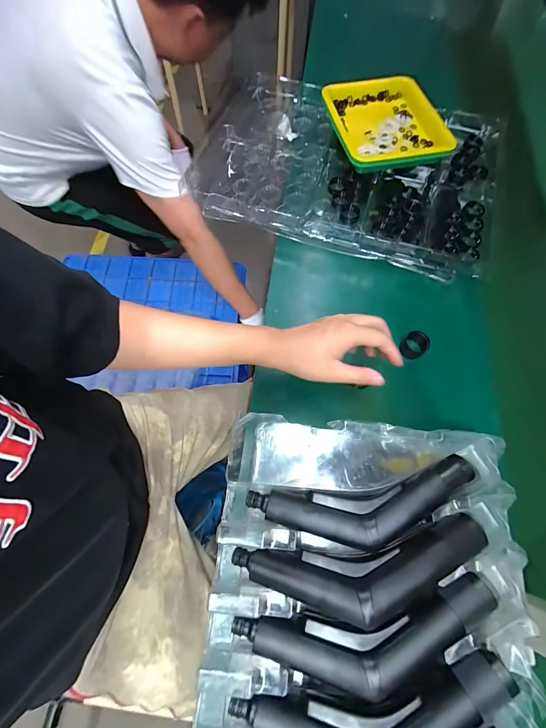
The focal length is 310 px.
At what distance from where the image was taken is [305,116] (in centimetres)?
65.5

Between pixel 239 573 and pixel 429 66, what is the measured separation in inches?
49.71

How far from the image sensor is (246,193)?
0.565 meters

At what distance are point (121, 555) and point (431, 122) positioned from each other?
83.0 cm

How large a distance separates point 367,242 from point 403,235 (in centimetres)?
5.8

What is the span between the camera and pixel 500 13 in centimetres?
93.0

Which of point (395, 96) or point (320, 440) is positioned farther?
point (395, 96)

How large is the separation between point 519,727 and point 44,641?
40.5 cm

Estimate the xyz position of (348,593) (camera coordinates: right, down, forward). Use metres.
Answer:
(0.064, 0.194, 0.262)

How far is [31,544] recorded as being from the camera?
0.808ft

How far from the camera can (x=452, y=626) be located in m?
0.258

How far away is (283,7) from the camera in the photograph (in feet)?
4.011

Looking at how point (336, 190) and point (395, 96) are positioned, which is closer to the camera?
point (336, 190)

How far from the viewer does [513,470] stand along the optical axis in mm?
406

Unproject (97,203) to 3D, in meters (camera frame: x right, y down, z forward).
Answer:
(-0.436, -0.400, 0.773)

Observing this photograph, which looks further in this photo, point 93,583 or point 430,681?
point 93,583

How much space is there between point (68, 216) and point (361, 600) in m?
1.009

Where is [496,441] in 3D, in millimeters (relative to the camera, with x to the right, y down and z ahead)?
(225, 78, 312)

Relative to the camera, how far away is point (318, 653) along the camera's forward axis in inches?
10.20

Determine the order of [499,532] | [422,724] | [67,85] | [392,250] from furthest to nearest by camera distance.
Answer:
1. [67,85]
2. [392,250]
3. [499,532]
4. [422,724]

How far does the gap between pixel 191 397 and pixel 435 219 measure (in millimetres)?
528

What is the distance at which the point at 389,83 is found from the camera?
57.4cm

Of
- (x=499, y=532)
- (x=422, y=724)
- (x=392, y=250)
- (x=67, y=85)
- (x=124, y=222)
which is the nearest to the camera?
(x=422, y=724)
